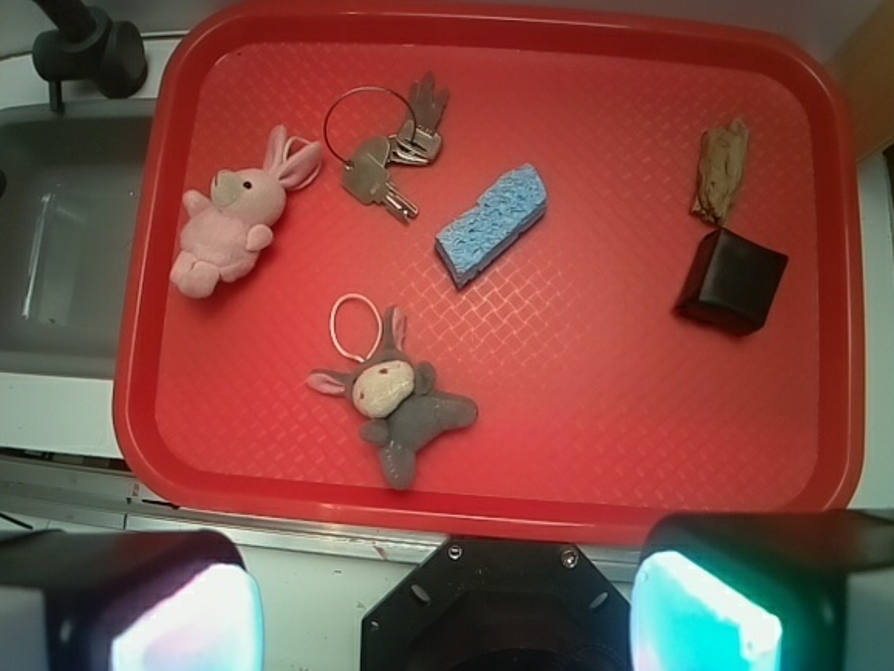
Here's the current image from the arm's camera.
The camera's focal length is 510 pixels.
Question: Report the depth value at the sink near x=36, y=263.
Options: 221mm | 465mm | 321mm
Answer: 321mm

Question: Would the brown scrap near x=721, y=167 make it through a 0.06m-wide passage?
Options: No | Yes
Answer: Yes

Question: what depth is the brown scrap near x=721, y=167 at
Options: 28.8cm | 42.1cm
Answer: 28.8cm

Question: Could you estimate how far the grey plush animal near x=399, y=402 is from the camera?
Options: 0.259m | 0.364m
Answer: 0.259m

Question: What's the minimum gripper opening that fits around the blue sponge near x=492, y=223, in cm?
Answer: 3.0cm

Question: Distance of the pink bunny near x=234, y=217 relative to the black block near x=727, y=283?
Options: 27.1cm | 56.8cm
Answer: 27.1cm

